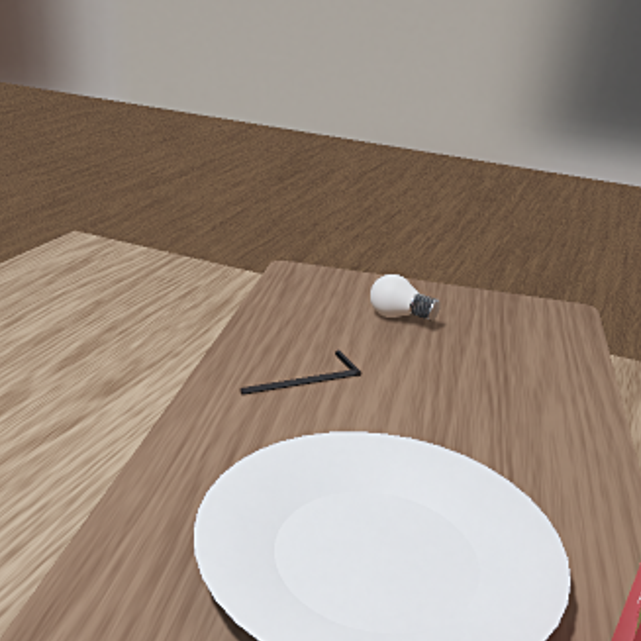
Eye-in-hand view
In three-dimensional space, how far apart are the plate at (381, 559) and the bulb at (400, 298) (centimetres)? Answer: Approx. 26.5 cm.
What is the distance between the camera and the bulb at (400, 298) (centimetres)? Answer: Approx. 58.8 cm.
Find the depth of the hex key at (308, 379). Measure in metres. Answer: Approx. 0.504 m.
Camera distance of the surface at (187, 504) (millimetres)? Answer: Approx. 386 mm.
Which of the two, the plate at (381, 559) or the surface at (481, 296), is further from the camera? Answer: The surface at (481, 296).
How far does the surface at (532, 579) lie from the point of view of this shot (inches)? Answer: Approx. 13.4 in.
